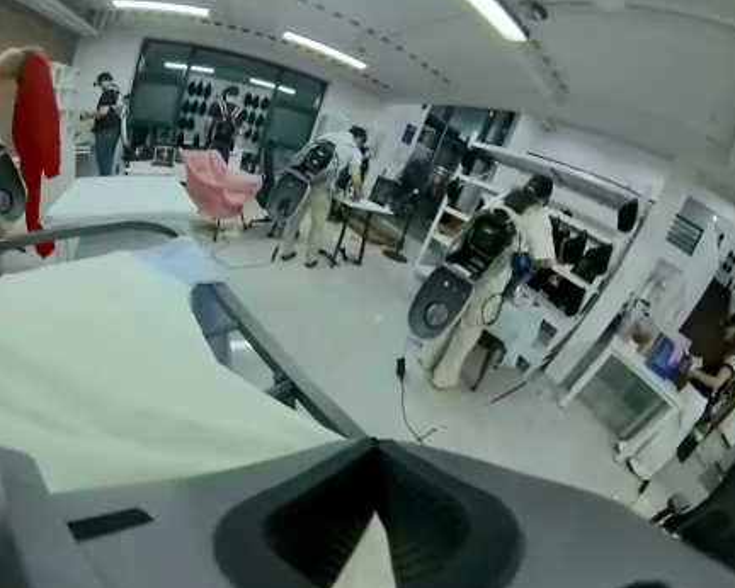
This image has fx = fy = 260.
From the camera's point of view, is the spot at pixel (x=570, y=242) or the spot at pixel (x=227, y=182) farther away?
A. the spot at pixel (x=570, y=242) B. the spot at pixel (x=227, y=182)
B
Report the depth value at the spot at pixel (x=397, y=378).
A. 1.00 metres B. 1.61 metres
B
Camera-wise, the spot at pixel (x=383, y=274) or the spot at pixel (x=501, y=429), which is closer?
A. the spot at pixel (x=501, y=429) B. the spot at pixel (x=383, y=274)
A
